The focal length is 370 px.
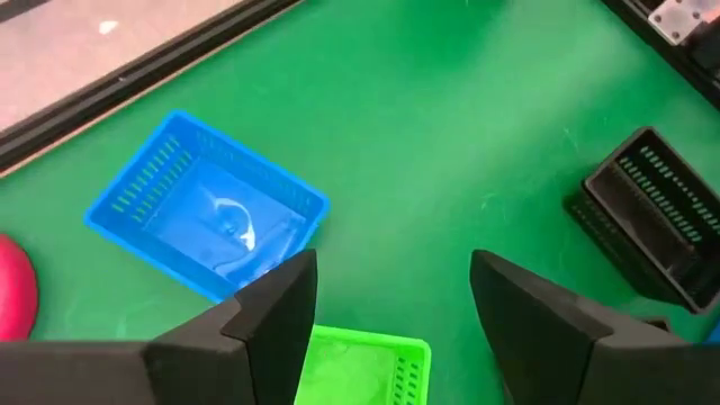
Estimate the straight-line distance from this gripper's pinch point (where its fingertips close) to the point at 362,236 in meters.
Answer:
0.243

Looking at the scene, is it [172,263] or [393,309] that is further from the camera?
[393,309]

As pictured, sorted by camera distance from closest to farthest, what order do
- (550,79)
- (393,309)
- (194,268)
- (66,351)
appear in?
(66,351) < (194,268) < (393,309) < (550,79)

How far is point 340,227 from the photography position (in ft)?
1.153

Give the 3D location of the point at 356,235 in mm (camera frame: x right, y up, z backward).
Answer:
(-7, -29, -352)

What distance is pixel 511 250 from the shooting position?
369 mm

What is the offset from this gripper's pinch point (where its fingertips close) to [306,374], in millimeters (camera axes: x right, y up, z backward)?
(-59, -125, -201)

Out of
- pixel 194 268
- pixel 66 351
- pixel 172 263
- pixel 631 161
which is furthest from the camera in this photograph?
pixel 631 161

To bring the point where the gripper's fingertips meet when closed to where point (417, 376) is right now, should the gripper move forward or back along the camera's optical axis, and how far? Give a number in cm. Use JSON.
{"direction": "forward", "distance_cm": 16.6}

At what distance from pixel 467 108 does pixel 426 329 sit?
0.241m

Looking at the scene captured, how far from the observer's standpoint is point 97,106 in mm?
337

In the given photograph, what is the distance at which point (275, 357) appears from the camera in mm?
71

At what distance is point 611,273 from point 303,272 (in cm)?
40.1

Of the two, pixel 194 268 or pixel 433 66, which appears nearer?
pixel 194 268

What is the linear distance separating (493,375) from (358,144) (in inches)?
10.10

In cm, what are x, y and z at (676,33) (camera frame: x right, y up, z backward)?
(39.9, 22.0, -45.9)

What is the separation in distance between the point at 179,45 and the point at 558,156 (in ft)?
1.383

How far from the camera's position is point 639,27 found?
470mm

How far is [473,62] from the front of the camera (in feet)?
1.396

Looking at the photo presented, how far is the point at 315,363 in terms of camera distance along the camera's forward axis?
0.314 meters

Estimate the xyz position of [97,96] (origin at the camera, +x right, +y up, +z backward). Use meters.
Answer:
(-0.249, 0.103, -0.337)

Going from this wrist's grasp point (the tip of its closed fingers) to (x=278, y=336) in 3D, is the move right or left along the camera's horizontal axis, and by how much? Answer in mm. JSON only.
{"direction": "left", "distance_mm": 27}

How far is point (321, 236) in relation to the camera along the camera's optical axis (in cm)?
34.7

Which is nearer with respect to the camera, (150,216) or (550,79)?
(150,216)

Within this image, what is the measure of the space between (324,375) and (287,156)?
205 mm

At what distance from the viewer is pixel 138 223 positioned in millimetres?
315

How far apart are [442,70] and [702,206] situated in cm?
29.8
